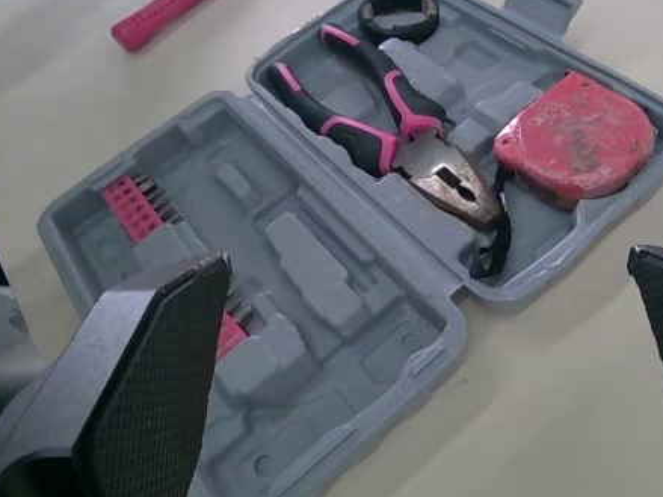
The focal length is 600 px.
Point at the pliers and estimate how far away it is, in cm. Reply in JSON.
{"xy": [440, 172], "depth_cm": 26.3}
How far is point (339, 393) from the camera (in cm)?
22.7
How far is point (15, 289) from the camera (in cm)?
30.3
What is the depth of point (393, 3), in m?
0.349
